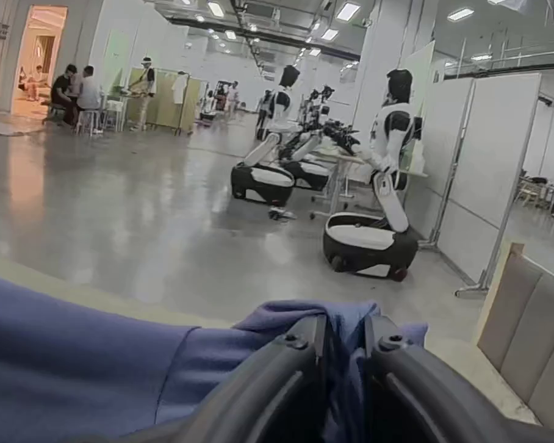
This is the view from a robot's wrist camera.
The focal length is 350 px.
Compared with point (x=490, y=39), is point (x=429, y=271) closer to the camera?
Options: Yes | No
Yes

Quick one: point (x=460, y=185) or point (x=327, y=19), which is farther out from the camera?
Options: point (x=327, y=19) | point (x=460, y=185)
point (x=327, y=19)

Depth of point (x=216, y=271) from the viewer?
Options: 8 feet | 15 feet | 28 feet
8 feet

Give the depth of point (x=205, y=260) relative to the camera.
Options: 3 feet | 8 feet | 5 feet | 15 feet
8 feet

